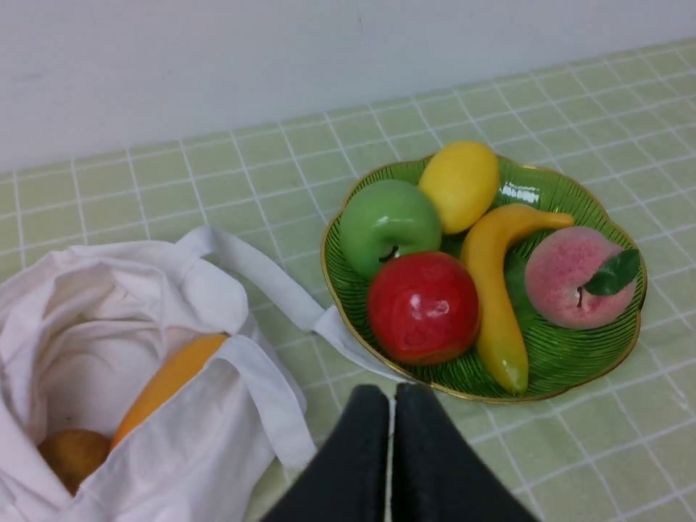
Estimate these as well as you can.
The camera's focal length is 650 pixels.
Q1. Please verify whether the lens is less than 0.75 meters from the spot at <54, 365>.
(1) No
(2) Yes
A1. 2

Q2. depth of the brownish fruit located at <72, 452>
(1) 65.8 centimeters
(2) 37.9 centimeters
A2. 2

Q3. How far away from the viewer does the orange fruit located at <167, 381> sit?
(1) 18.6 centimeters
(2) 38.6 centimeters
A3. 2

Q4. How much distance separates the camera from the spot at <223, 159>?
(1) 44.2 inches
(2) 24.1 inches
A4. 2

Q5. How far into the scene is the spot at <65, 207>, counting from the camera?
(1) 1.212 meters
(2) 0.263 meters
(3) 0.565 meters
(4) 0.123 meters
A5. 3

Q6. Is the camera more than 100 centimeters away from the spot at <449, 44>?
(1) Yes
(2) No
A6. 2

